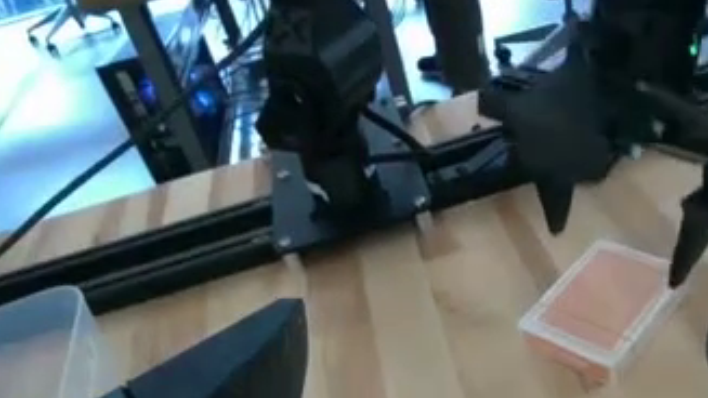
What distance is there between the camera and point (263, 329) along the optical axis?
3.72 inches

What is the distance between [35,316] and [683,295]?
431 mm

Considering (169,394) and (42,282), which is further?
(42,282)

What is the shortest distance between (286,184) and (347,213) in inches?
3.23

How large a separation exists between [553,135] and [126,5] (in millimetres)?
1630

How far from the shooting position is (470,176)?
1.800 feet

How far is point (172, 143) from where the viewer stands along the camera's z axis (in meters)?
2.431

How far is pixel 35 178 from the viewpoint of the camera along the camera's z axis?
3.024m

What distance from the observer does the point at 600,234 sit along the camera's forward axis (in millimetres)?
478

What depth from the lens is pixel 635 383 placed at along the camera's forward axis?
0.369 meters

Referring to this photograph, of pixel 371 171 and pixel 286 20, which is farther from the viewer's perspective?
pixel 371 171

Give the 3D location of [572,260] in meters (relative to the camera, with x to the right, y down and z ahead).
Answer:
(0.150, 0.042, 0.464)

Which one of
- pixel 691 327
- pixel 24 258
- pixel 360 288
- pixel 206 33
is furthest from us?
pixel 206 33

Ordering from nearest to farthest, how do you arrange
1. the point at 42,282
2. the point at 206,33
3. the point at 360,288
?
1. the point at 360,288
2. the point at 42,282
3. the point at 206,33

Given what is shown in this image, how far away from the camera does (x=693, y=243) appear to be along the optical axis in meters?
0.347

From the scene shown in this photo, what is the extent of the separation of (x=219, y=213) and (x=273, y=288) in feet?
0.386

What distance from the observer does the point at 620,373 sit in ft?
1.232

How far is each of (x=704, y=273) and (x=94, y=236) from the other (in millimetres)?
530

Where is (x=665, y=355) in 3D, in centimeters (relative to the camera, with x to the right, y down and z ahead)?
(17.7, 9.0, 37.7)

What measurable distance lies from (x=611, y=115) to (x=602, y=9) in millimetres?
57

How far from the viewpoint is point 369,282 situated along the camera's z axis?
1.685ft

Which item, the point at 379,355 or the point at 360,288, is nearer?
the point at 379,355

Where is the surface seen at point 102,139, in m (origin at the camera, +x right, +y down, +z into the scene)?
(-1.056, -0.253, 3.178)
